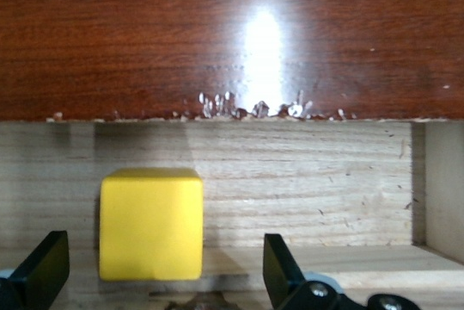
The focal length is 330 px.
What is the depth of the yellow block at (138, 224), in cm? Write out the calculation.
Physical size: about 5.0 cm
Edges: (99, 224), (203, 224)
Size in the image = 203 - 99 = 104 px
Distance from the camera = focal length * physical size / size in the image = 330 * 5.0 / 104 = 15.9 cm
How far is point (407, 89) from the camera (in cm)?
13.0
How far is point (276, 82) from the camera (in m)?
0.127
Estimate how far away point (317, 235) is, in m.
0.210
